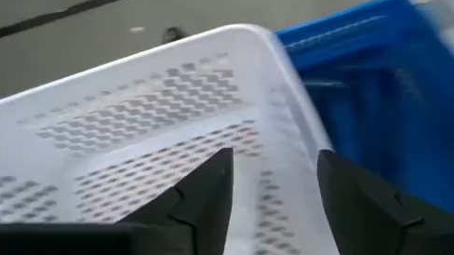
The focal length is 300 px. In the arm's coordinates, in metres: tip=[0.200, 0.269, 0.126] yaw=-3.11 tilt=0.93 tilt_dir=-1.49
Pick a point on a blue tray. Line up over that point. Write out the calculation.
Blue tray: pixel (417, 122)
Where the gripper would land: (276, 233)
Offset right in the image ≈ 0.108 m
Offset up in the image ≈ 0.073 m
Image right, in the arm's axes = (cos(yaw), sin(yaw)) = (cos(-3.11), sin(-3.11)) = (-1.000, -0.032)
Image up, in the arm's axes = (-sin(yaw), cos(yaw)) = (0.032, -1.000)
Move = offset right × image right + offset up × image up = 0.108 × (-1.000, -0.032) + 0.073 × (0.032, -1.000) = (-0.106, -0.076) m
New position = tip + move = (0.200, 0.269) + (-0.106, -0.076) = (0.094, 0.193) m
Length of the move = √((-0.106)² + (-0.076)²) = 0.130 m
Lined up already (within 0.02 m)? 0.130 ≥ 0.02, so no
